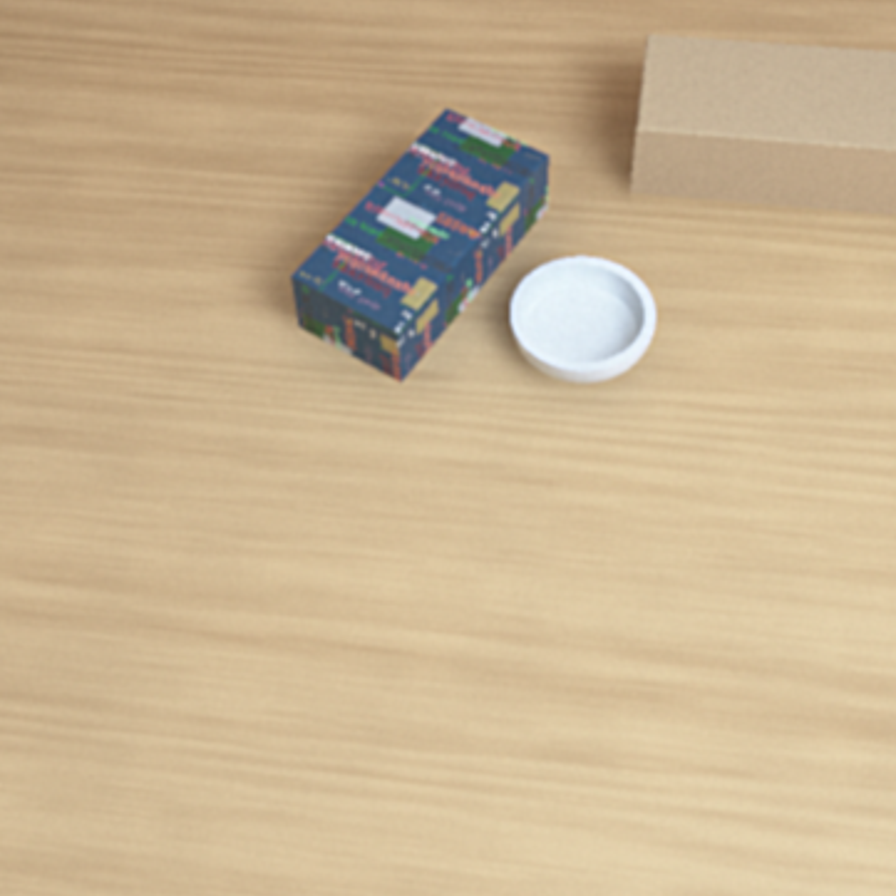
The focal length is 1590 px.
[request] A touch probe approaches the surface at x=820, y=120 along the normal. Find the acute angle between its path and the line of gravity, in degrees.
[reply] 0
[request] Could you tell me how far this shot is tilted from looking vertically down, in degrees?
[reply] 33
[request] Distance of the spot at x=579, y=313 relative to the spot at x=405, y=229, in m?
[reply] 0.076
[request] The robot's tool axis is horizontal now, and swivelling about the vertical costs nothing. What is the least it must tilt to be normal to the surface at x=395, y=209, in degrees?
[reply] 90
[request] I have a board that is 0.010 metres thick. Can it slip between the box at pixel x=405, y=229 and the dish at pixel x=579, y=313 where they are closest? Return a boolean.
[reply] True
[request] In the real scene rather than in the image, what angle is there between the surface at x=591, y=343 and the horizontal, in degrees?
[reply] 0
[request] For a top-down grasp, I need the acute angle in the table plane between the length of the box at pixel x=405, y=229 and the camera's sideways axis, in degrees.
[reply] 56
